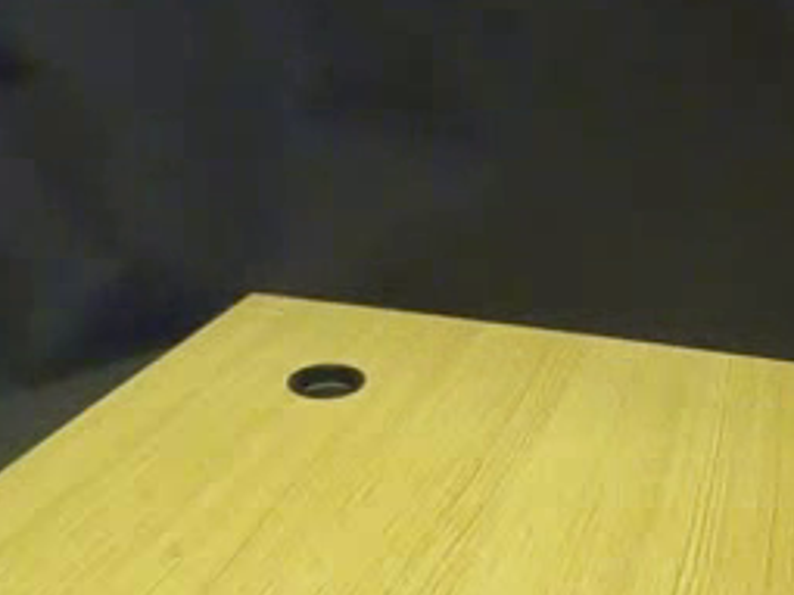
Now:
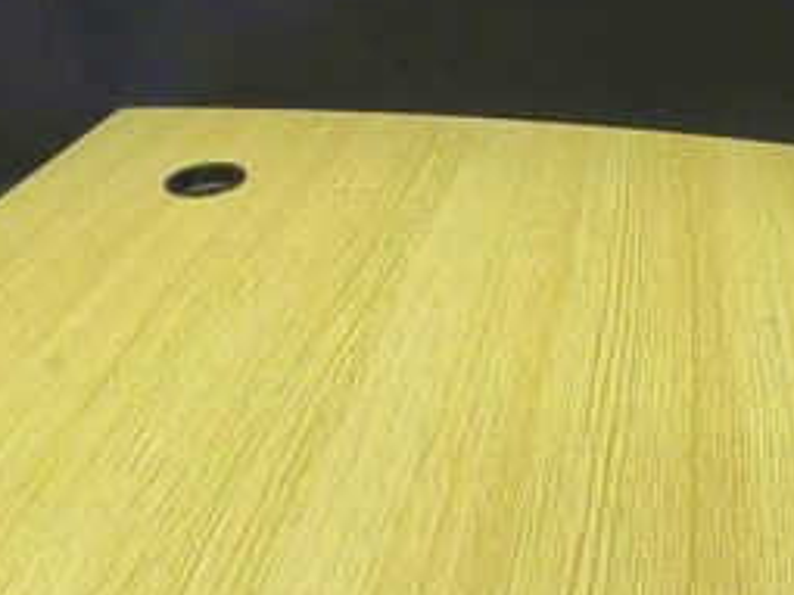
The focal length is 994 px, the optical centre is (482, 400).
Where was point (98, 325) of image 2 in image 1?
[219, 517]
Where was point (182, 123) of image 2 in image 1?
[308, 317]
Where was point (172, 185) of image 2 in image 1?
[296, 383]
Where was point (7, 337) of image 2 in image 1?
[134, 519]
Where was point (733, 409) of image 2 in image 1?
out of view
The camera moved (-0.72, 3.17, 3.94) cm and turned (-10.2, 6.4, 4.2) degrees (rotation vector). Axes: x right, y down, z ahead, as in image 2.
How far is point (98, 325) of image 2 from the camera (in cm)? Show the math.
Match in image 1: (219, 517)
Lens distortion: too large to triangulate
Depth ≈ 42.9 cm
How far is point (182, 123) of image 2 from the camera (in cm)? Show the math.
Match in image 1: (308, 317)
Lens distortion: too large to triangulate
Depth ≈ 64.7 cm
